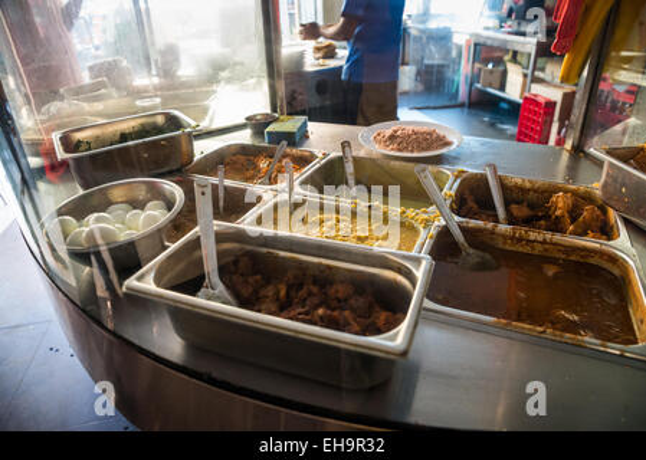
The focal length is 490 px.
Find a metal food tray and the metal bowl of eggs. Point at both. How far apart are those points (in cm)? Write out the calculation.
Metal food tray: at (285, 332), depth ≈ 52.5 cm
Metal bowl of eggs: at (115, 222), depth ≈ 77.1 cm
Gap across the image ≈ 30.9 cm
Depth gap = 77.1 − 52.5 = 24.6 cm
Straight-line distance = √(gap across the image² + depth gap²) = √(30.9² + 24.6²) = 39.5 cm
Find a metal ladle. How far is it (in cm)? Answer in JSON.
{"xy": [209, 246], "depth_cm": 63.9}
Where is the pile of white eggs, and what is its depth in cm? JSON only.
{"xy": [110, 223], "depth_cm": 75.9}
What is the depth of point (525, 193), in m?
1.00
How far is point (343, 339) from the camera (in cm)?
50.6
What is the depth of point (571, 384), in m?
0.57
